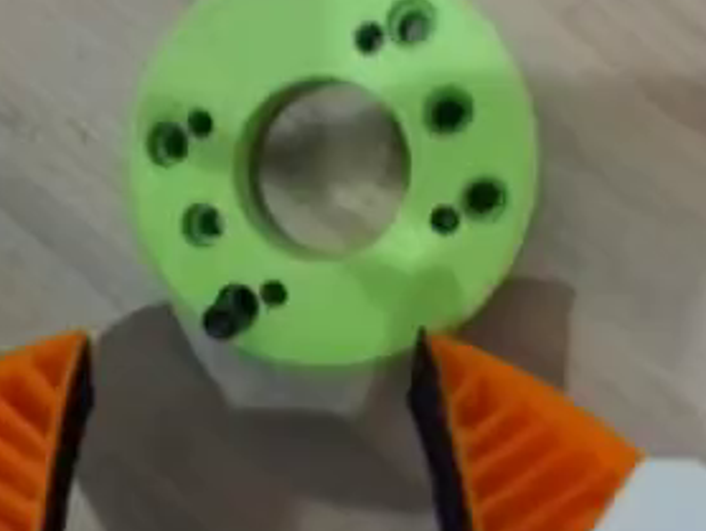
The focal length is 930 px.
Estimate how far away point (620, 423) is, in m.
0.215
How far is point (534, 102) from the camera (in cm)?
20.4
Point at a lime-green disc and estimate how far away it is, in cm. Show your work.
Position in the image: (321, 16)
Edges: (130, 157), (537, 157)
Apparent span = 537 - 130 = 407 px
Physical span ≈ 8.6 cm
Distance = focal length × physical span / apparent span = 930 × 8.6 / 407 = 19.7 cm
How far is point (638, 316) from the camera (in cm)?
20.9
